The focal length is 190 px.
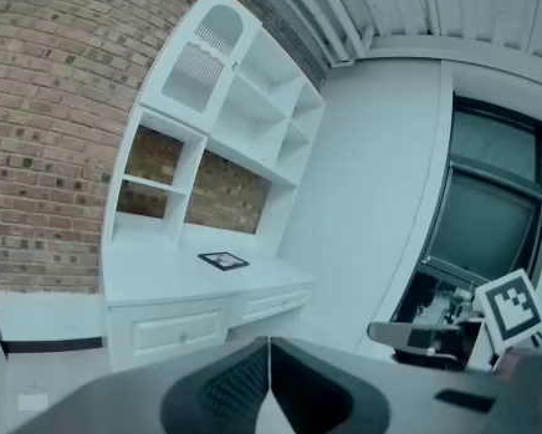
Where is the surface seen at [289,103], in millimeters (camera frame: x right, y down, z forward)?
(105, -669, 1045)

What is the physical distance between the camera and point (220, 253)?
896 mm

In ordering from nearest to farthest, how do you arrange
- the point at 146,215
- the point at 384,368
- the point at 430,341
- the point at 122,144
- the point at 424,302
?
the point at 384,368
the point at 430,341
the point at 122,144
the point at 146,215
the point at 424,302

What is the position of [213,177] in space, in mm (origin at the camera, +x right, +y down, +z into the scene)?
(-357, -253, 1148)

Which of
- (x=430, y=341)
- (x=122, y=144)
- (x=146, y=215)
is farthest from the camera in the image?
(x=146, y=215)

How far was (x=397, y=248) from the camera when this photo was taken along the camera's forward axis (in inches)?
42.20

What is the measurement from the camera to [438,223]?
115.6 cm

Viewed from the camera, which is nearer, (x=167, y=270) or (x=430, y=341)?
(x=430, y=341)

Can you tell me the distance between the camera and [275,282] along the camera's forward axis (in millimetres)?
764

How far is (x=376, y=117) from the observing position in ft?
4.274

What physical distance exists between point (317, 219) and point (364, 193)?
39.6 centimetres

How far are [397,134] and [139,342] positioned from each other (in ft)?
5.803

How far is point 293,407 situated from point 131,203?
106.1 centimetres

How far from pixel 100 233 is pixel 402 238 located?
172.0cm

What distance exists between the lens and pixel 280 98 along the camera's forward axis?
3.579ft

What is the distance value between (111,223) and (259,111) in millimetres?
942

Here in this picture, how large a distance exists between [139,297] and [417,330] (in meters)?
0.506

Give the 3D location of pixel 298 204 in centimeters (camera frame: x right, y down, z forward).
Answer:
(22.9, -10.5, 153.8)

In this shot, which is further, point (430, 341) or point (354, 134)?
point (354, 134)

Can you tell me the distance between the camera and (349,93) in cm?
146.1

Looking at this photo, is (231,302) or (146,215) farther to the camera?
(146,215)

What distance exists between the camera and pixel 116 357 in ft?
1.012

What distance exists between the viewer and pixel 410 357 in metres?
0.144
